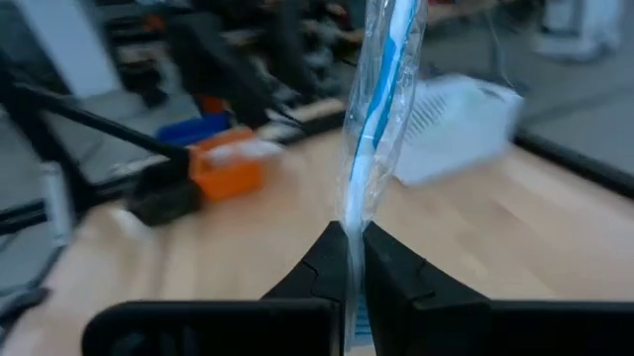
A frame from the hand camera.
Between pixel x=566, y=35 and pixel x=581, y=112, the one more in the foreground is pixel x=581, y=112.
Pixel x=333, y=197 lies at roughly 0.476m from the camera.
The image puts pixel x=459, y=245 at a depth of 0.351m.
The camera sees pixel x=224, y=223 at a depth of 0.479m.
